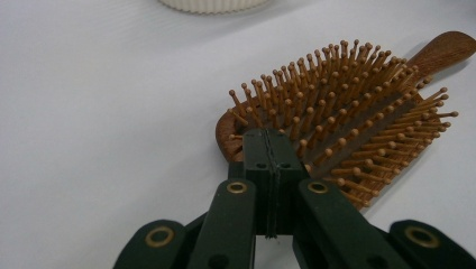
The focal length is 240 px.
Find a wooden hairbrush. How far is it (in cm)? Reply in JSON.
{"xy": [341, 100], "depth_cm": 14.7}
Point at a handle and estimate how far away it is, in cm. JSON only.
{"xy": [450, 48], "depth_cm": 19.7}
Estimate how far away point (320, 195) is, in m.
0.07
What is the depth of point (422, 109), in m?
0.14
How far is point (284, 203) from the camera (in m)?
0.08
